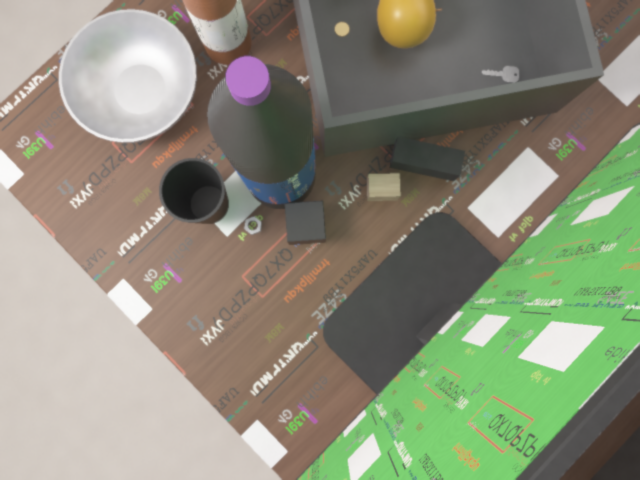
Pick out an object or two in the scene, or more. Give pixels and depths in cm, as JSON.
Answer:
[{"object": "bottle", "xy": [265, 130], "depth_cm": 43.1}]

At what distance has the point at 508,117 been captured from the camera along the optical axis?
0.682 metres

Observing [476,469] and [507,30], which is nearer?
[476,469]

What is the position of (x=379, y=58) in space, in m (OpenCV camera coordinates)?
(0.076, -0.232, 0.710)

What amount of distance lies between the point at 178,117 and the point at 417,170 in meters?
0.294

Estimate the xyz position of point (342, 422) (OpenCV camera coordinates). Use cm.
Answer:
(2.7, 21.9, 66.7)

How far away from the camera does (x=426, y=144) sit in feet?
2.188

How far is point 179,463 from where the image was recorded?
4.884ft

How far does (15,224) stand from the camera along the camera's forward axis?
155.7 centimetres

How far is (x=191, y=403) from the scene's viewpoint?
1505 mm

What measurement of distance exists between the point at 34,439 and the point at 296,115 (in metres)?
1.440

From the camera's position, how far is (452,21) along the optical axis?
0.715m

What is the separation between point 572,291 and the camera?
0.326m

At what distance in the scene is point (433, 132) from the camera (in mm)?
684

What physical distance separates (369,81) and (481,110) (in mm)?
153

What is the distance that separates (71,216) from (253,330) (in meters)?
0.269

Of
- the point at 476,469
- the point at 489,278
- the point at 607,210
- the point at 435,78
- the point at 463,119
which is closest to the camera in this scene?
the point at 476,469
